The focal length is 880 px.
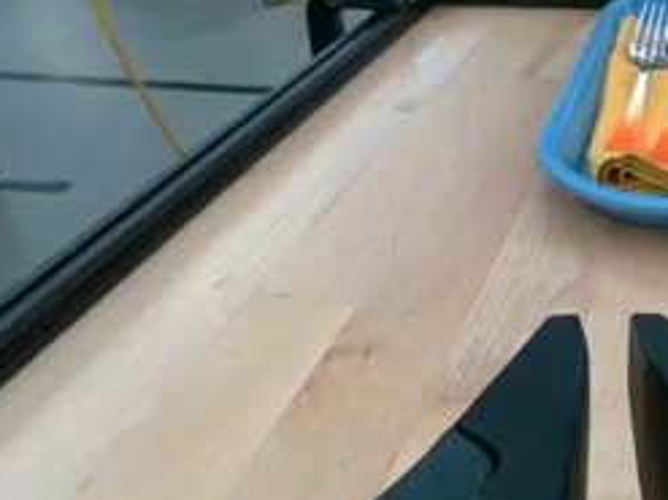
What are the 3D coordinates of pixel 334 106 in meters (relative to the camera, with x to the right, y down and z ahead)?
(0.001, -0.092, 0.569)

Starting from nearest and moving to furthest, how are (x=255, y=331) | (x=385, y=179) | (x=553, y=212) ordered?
(x=255, y=331), (x=553, y=212), (x=385, y=179)

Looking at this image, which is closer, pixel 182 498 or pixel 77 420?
pixel 182 498

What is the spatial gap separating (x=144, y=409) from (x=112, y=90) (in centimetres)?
305.3

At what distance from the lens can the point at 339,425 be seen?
12.37 inches

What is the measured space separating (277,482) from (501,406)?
0.751 ft

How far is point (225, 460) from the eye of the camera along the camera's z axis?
0.311m

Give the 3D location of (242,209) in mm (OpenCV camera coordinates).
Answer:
(-45, -21, 465)

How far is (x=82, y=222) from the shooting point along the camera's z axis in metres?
2.423

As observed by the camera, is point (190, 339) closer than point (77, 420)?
No

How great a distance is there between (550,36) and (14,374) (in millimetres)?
432

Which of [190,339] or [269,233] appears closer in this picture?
[190,339]

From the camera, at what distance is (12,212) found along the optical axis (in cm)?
253.5

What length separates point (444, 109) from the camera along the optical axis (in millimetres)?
541

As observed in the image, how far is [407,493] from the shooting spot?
66mm

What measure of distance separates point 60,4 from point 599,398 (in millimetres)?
4430

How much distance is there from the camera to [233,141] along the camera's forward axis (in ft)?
1.634

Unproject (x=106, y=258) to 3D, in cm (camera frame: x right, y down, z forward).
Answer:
(-9.8, 0.3, 41.7)

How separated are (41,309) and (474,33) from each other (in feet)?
1.305

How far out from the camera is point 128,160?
2.704 m

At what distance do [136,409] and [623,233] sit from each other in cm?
21.5

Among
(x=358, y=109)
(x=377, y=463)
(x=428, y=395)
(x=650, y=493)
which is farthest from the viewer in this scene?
(x=358, y=109)

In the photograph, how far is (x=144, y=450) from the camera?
1.058ft
